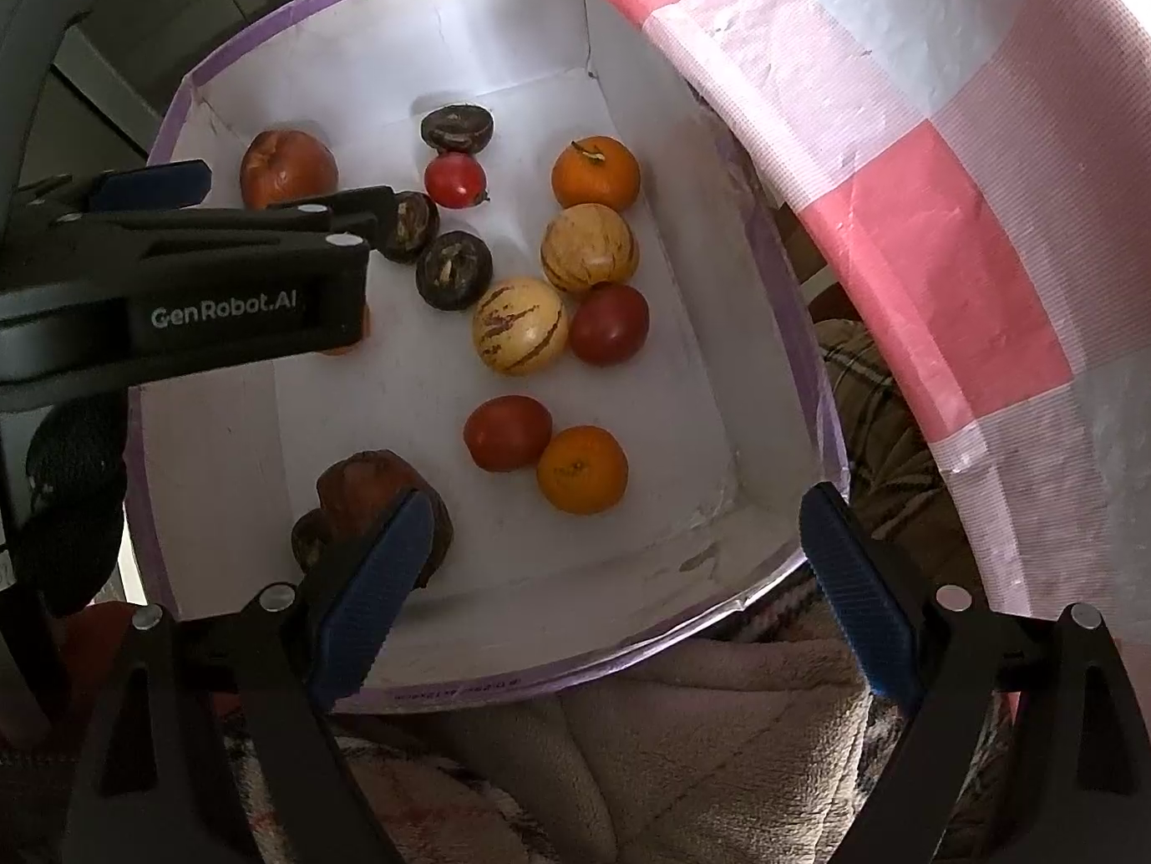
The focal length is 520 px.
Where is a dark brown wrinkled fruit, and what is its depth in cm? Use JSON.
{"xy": [454, 270], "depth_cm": 24.4}
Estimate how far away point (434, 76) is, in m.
0.279
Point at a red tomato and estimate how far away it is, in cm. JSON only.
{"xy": [454, 180], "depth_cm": 25.9}
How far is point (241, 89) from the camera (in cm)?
21.5
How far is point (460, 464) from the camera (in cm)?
24.5
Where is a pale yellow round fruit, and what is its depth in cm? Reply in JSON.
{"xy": [519, 327], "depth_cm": 22.6}
